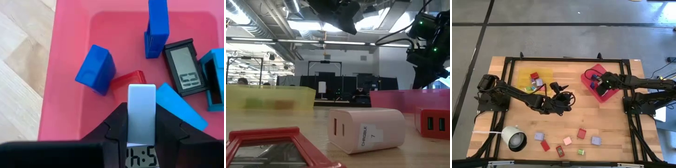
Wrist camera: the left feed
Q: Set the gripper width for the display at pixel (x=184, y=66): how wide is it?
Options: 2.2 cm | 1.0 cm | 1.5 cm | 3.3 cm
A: 3.3 cm
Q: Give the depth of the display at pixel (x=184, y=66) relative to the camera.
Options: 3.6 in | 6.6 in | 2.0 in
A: 6.6 in
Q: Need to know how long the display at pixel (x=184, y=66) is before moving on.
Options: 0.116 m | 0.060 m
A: 0.060 m
